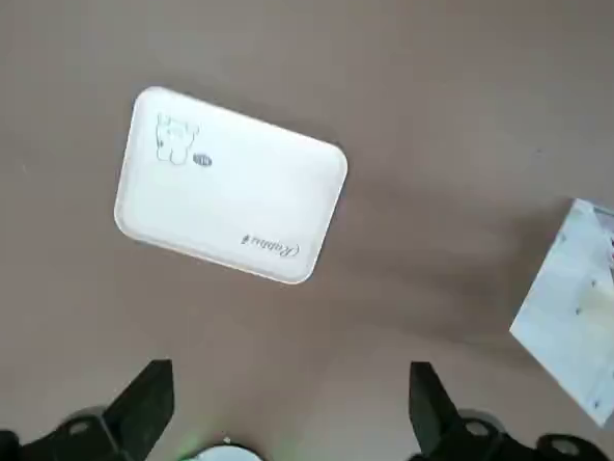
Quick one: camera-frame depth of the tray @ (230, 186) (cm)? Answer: It's roughly 59.5 centimetres from the lens.
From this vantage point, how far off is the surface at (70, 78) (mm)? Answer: 558 millimetres, roughly.
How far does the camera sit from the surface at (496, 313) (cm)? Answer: Close to 65.4 centimetres.
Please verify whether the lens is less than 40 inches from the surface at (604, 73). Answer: yep
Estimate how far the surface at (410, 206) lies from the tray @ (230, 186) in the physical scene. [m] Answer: About 0.269 metres.
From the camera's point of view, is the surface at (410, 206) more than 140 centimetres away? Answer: nope
